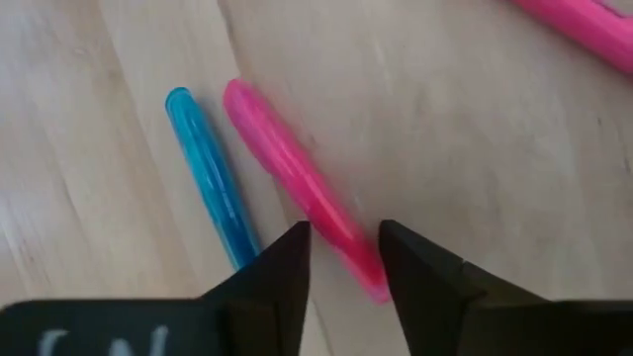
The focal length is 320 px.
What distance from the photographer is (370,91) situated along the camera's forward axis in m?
0.096

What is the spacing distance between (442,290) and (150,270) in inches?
4.34

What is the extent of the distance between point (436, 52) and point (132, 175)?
0.372ft

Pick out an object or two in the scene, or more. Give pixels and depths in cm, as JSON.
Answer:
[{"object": "blue marker", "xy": [210, 173], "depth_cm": 10.5}, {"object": "thin pink marker", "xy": [297, 178], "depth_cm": 9.8}]

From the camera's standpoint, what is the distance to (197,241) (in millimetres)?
118

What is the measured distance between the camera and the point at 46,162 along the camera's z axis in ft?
0.424

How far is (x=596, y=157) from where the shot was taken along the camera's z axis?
0.279 feet

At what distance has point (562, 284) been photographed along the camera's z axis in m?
0.092

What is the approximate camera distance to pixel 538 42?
84mm

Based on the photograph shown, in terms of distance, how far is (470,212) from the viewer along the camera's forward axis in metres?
0.095

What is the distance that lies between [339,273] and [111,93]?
0.105 meters

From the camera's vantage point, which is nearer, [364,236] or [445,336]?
[445,336]

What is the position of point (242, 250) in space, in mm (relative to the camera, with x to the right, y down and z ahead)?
(-26, 24, 108)

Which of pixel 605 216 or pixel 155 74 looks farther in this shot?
pixel 155 74

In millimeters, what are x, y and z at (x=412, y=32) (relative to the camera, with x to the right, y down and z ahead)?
(27, -42, 91)

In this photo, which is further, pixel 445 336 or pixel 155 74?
pixel 155 74

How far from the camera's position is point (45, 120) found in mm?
126

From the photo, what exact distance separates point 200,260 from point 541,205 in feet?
0.372
